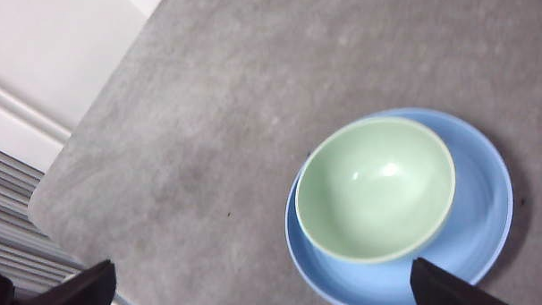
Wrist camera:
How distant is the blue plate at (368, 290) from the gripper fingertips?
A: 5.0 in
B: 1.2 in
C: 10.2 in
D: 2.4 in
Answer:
C
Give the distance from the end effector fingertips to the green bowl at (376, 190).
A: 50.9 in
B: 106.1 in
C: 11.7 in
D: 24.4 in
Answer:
C
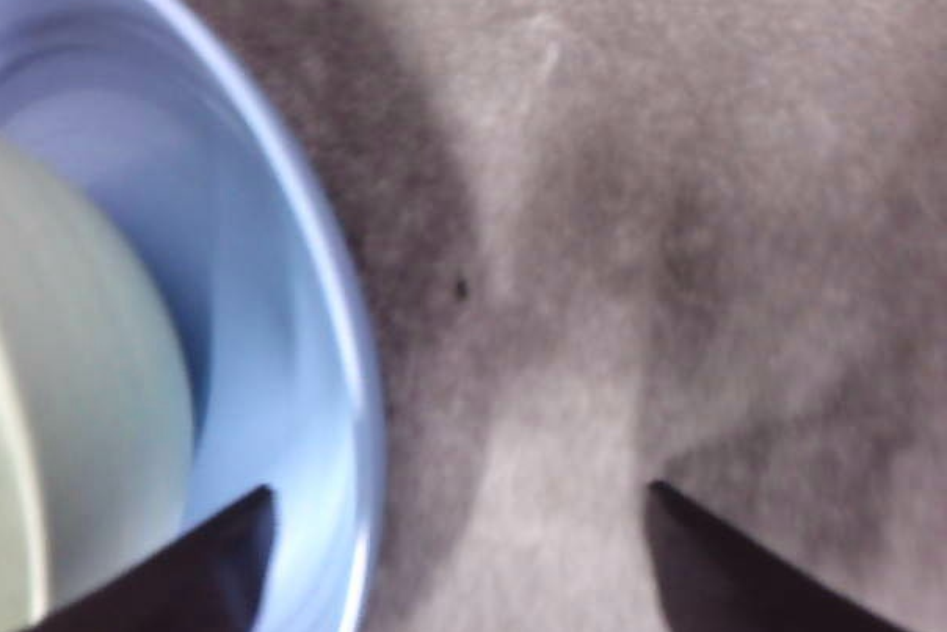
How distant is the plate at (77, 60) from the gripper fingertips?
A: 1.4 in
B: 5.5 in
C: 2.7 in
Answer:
B
